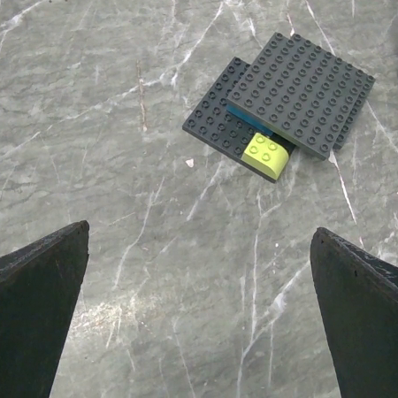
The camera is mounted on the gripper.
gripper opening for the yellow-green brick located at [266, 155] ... 5.0cm.
